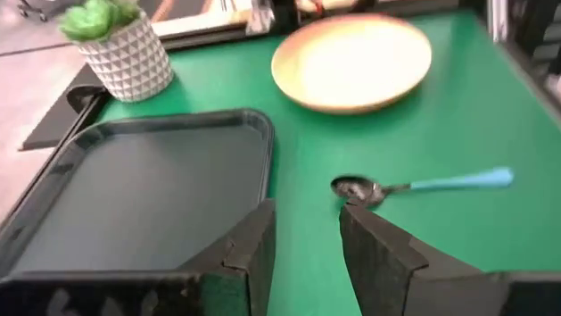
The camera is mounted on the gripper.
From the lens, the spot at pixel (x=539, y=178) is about thirteen inches away.
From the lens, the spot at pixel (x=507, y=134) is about fifteen inches away.
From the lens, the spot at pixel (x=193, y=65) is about twenty-six inches away.
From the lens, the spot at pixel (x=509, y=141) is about fifteen inches away.
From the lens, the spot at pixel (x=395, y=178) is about fifteen inches away.
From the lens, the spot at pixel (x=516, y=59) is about twenty inches away.
